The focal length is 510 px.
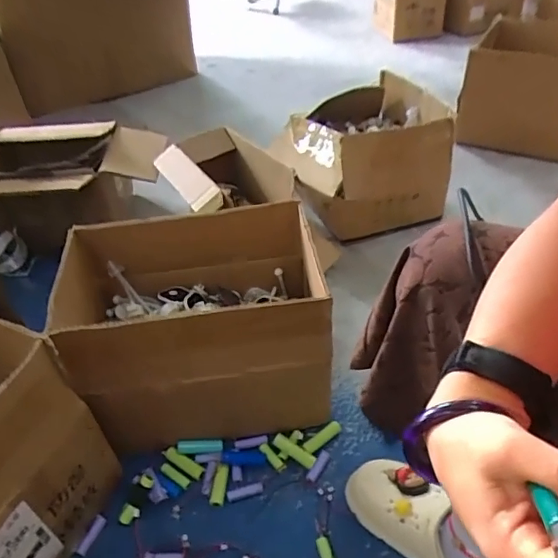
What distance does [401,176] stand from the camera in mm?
1136

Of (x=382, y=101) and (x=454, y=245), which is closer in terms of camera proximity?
(x=454, y=245)

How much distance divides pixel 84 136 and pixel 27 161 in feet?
0.468

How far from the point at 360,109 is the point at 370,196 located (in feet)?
1.199

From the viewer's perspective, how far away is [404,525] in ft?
2.003

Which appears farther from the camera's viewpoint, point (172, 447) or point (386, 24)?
point (386, 24)

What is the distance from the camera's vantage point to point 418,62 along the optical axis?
222.6 cm

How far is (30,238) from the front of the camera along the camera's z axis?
1.198m

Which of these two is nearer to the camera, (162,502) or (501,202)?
(162,502)

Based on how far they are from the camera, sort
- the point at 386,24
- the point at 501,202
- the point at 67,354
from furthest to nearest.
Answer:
the point at 386,24 > the point at 501,202 > the point at 67,354

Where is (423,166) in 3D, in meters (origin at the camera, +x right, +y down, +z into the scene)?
(0.326, -0.253, 1.144)

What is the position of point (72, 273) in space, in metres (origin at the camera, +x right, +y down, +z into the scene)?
(-0.315, -0.009, 0.775)

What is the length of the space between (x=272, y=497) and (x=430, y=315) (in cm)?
40.6

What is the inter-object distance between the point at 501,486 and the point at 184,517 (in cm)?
55.1

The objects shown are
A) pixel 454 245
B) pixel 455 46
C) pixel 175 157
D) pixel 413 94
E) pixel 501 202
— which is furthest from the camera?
pixel 455 46

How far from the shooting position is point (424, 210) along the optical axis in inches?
48.34

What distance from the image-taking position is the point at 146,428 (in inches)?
28.31

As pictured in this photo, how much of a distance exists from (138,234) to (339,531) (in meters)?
0.502

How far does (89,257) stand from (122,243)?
5.6 centimetres

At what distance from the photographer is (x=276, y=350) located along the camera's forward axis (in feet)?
2.157

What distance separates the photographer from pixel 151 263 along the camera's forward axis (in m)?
0.807

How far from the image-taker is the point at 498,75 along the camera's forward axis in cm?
143.1

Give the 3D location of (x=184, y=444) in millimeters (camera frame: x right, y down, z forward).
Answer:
(-140, 244, 751)
